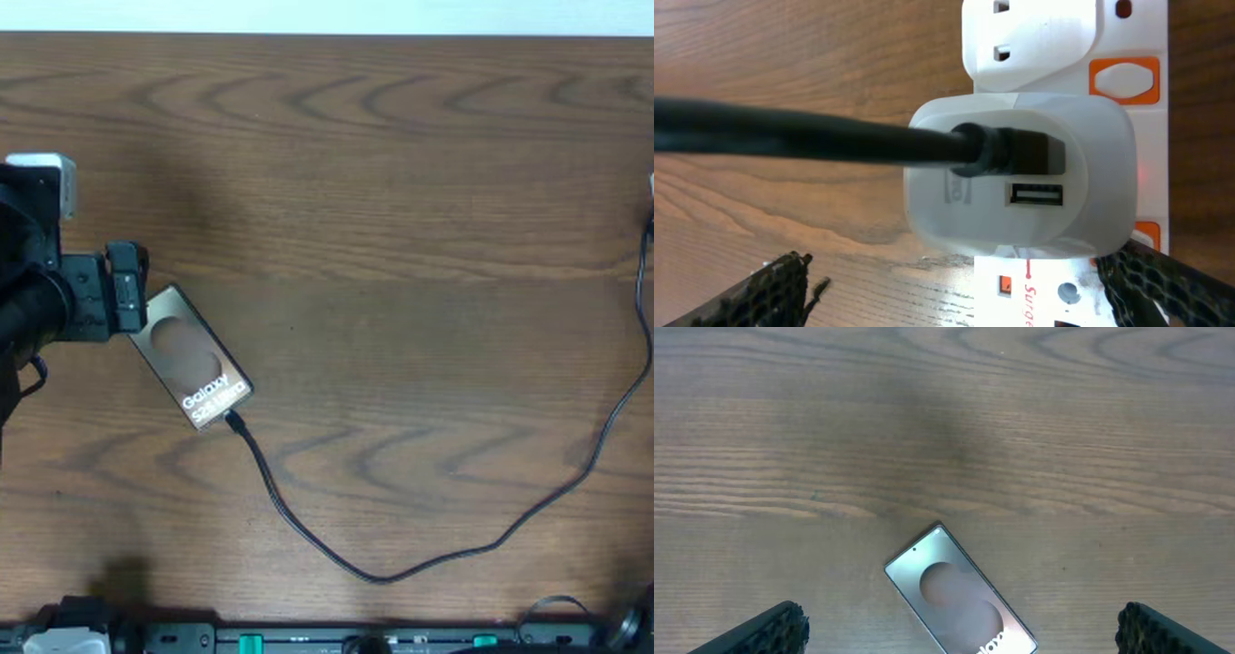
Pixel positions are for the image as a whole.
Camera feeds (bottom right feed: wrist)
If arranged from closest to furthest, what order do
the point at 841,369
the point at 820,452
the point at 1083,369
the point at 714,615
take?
the point at 714,615, the point at 820,452, the point at 841,369, the point at 1083,369

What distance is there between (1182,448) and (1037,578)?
0.272 m

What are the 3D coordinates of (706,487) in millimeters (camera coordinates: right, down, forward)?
(-252, -3, 382)

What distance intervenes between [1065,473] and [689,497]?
0.418 meters

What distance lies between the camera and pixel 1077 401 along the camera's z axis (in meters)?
0.453

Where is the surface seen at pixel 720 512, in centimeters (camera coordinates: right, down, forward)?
(-23.3, 2.3, 37.4)

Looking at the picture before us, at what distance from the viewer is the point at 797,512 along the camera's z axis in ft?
1.245

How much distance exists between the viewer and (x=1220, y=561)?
1.292ft

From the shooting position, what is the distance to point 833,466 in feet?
1.308

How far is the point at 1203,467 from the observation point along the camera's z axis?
434mm

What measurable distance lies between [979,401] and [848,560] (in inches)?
9.67

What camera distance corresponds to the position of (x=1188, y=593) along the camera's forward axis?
378 mm

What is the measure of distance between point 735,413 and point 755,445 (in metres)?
0.049

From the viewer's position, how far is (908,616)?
0.352 m

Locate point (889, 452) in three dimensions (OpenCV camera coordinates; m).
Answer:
(-0.062, -0.043, 0.409)

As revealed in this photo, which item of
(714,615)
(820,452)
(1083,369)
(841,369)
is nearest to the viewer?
(714,615)

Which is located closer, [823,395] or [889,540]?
[889,540]

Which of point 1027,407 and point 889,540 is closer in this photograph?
point 889,540

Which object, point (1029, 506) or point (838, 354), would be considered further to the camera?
point (838, 354)

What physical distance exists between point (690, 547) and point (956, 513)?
0.274 m

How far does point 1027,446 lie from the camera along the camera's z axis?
42.5 cm

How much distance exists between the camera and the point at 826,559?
1.198 feet

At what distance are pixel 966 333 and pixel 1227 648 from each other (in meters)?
0.497
